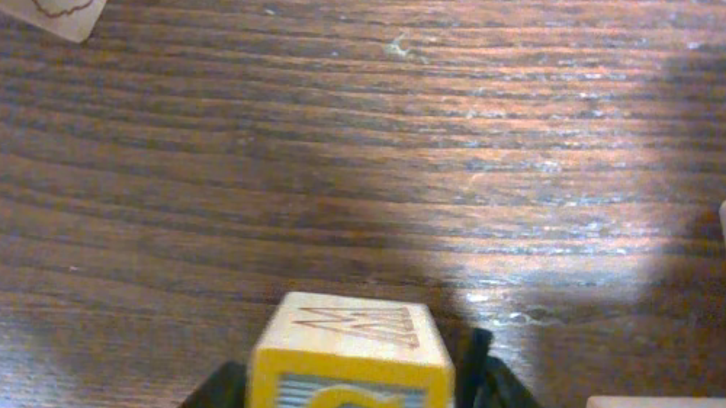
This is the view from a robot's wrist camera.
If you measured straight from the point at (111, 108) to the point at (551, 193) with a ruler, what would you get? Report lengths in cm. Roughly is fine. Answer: approx. 9 centimeters
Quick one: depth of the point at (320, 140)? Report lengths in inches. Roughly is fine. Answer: approx. 4 inches
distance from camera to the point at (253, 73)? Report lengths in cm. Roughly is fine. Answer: approx. 10 centimeters
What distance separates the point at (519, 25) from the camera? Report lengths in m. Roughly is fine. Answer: approx. 0.10 meters
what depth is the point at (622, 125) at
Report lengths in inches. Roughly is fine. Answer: approx. 4 inches
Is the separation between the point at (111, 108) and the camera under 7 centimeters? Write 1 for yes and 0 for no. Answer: 0
